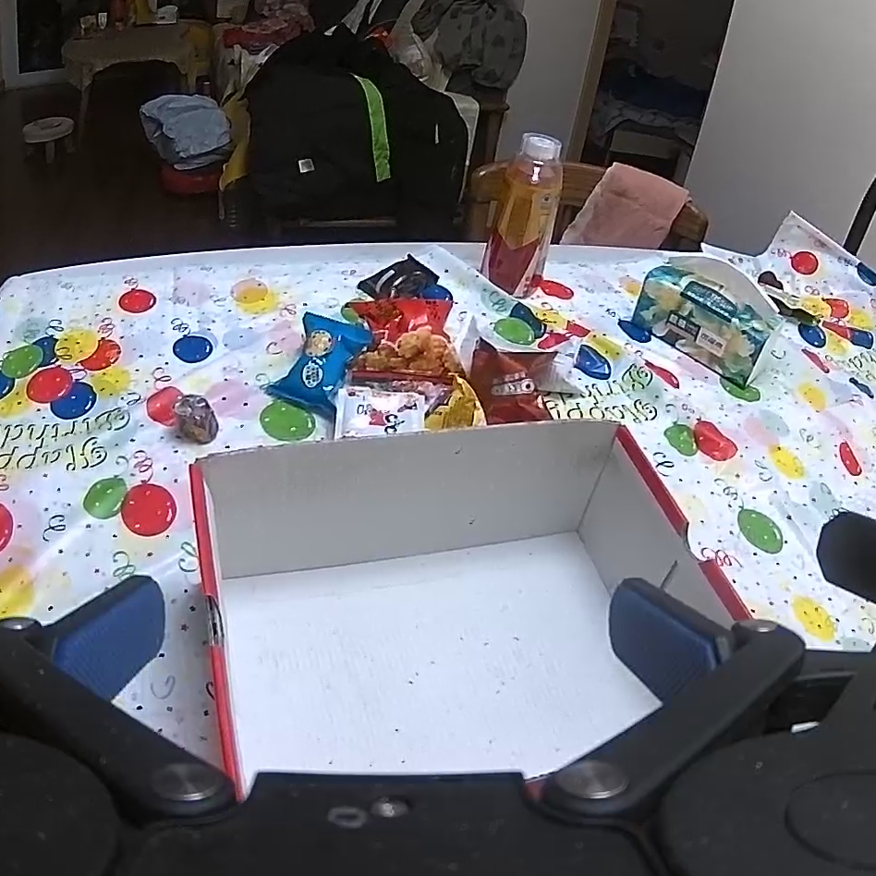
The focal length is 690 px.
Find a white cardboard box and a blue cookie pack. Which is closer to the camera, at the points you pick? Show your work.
White cardboard box: at (407, 595), depth ≈ 44.9 cm
Blue cookie pack: at (331, 346), depth ≈ 58.1 cm
Depths: 44.9 < 58.1
Closer to the camera: white cardboard box
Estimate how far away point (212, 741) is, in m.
0.349
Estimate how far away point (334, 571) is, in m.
0.457
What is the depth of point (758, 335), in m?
0.660
